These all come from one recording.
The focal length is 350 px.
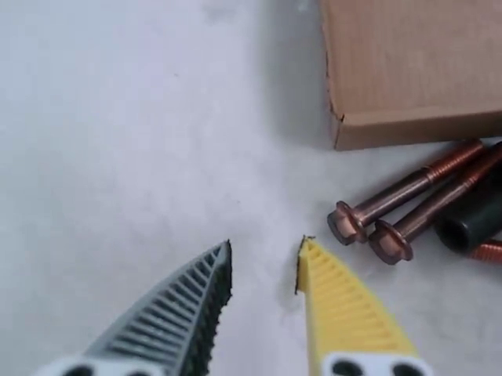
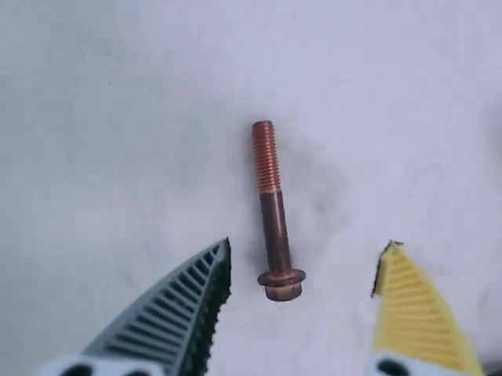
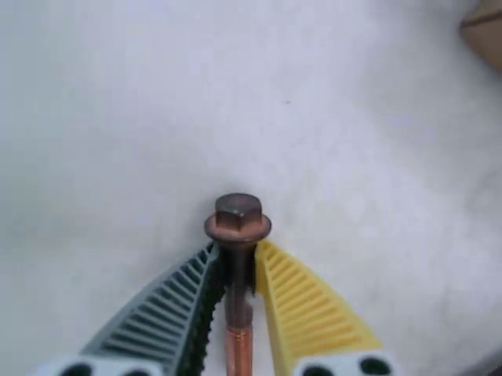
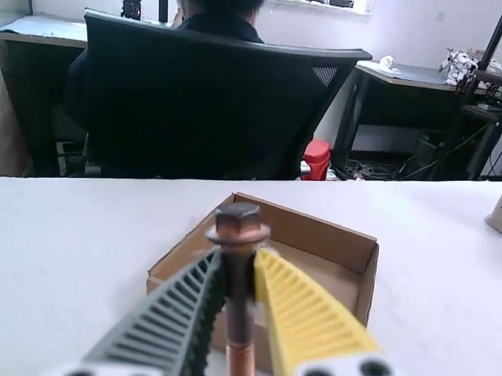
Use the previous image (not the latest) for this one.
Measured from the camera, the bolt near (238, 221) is 108 mm away.
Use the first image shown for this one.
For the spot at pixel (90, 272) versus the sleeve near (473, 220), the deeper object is the spot at pixel (90, 272).
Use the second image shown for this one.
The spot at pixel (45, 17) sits 144 mm from the camera.
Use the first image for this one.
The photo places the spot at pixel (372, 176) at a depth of 164 mm.
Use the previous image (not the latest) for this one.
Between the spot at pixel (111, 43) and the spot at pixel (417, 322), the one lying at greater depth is the spot at pixel (417, 322).
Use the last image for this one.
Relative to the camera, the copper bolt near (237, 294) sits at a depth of 116 mm.
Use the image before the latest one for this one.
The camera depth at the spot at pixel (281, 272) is 105 mm.
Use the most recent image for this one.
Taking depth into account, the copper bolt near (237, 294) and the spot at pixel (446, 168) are 2256 mm apart.
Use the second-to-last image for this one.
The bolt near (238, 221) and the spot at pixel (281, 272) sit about 20 mm from each other.
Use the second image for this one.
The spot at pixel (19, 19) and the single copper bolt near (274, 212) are 131 mm apart.
